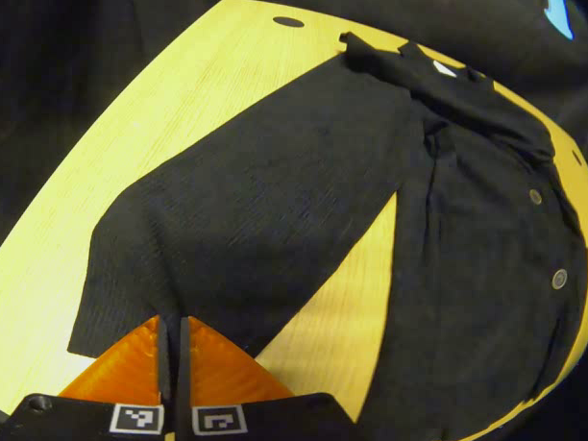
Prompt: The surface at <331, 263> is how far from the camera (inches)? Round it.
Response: Approx. 7 in

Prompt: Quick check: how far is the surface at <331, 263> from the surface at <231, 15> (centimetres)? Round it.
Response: Approx. 45 cm

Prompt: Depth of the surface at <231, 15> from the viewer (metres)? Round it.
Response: Approx. 0.37 m

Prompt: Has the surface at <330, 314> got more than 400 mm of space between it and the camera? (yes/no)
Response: No

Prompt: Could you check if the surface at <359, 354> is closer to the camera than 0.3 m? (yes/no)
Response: Yes

